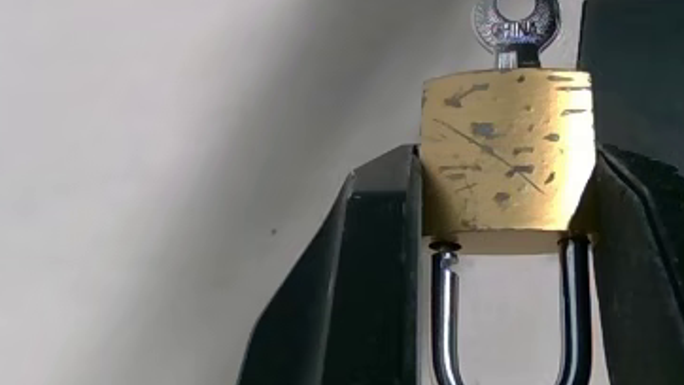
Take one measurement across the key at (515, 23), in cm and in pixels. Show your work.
Physical size ≈ 1.2 cm
Opposite edges: (473, 23), (560, 23)
Size in the image = 560 − 473 = 87 px
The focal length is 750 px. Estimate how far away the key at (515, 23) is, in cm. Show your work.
Distance from the camera = focal length × physical size ÷ size in the image = 750 × 1.2 ÷ 87 = 10.3 cm
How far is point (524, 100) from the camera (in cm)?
9.5
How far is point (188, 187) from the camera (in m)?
0.209
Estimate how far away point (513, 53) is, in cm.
10.4
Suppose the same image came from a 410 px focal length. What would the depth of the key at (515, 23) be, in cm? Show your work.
Distance from the camera = focal length × physical size ÷ size in the image = 410 × 1.2 ÷ 87 = 5.7 cm
